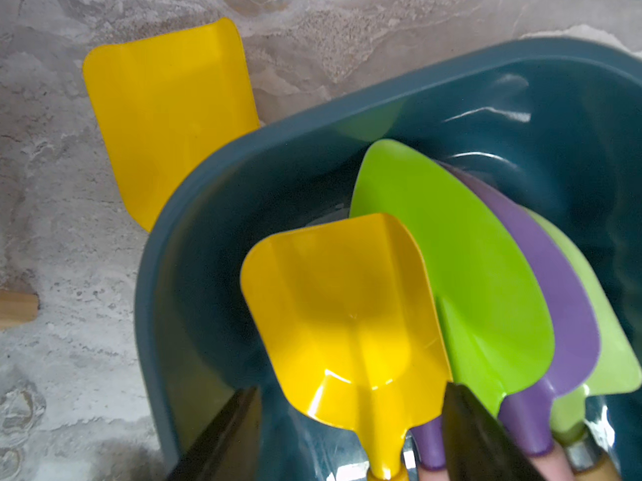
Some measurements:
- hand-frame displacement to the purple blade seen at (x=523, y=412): Right: 62 millimetres, then down: 26 millimetres, then forward: 13 millimetres.
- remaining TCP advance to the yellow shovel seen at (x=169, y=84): 85 millimetres.
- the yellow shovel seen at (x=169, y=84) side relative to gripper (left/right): Left.
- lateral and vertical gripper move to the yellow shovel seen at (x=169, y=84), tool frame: Left: 76 millimetres, then up: 69 millimetres.
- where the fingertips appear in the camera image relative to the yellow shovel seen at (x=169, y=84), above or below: Below.
